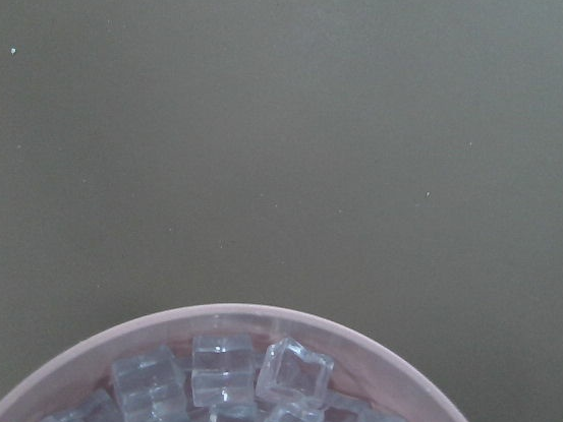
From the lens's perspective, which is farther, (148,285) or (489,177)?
(489,177)

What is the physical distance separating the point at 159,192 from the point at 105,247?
0.136 feet

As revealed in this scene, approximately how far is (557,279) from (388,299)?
0.321ft

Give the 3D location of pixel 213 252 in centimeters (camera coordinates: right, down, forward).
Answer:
(-3.7, 2.3, 25.9)

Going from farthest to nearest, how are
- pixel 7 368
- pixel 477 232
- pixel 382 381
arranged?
pixel 477 232
pixel 7 368
pixel 382 381

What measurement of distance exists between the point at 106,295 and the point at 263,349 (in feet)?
0.351

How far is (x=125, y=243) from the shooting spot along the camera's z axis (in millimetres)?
257

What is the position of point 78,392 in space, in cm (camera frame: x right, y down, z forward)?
(-7.7, 6.9, 17.8)

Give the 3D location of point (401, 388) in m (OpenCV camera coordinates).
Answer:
(0.043, 0.064, 0.168)

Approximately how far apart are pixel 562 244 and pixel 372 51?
16.0cm

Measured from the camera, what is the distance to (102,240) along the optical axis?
0.844ft

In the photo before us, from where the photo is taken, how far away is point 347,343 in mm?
162

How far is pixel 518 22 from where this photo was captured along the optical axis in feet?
0.996

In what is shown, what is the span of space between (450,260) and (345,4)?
0.170 m

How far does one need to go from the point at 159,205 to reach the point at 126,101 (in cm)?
6.6

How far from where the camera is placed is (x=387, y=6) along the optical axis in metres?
0.302

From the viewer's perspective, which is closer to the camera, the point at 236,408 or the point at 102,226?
the point at 236,408

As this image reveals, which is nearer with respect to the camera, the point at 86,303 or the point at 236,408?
the point at 236,408

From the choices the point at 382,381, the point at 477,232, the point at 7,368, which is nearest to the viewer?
the point at 382,381

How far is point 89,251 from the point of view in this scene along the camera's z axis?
0.255 m

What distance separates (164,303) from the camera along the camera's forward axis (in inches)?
9.88

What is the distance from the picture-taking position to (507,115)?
11.31 inches

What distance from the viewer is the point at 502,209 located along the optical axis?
0.273 metres
